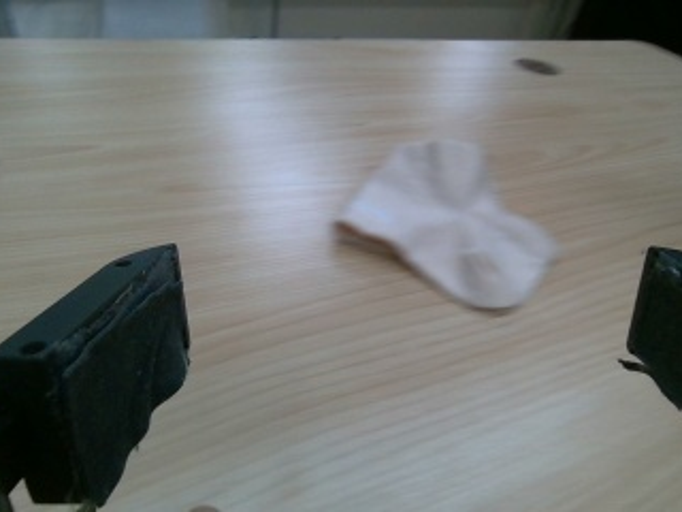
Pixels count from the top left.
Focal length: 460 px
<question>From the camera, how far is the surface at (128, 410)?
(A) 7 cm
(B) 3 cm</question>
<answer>A</answer>
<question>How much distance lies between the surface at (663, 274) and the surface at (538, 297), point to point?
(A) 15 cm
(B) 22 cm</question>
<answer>A</answer>
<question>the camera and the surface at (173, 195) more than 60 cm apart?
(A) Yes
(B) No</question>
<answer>B</answer>
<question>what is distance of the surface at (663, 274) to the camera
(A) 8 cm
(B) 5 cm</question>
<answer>A</answer>
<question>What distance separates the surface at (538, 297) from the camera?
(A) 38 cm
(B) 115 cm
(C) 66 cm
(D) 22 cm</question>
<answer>D</answer>
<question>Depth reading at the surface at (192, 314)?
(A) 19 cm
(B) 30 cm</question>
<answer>A</answer>
